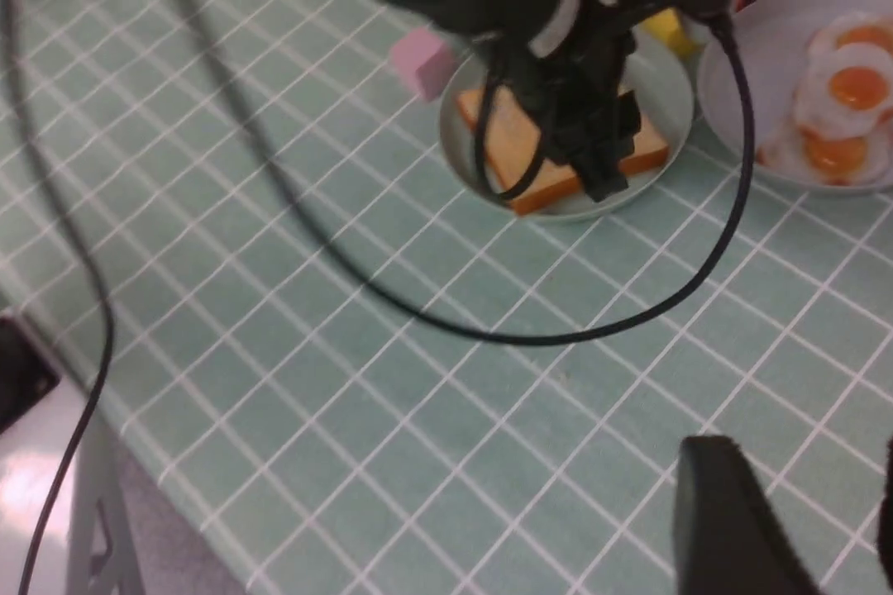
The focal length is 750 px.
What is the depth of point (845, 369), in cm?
45.3
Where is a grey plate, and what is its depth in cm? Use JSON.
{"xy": [656, 75], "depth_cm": 56.9}
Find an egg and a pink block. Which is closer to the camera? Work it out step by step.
Egg: pixel (851, 93), depth ≈ 52.4 cm
Pink block: pixel (421, 54), depth ≈ 57.8 cm
Comparison: 52.4 < 57.8
Closer: egg
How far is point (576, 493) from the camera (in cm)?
44.2
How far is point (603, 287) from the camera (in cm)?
50.4
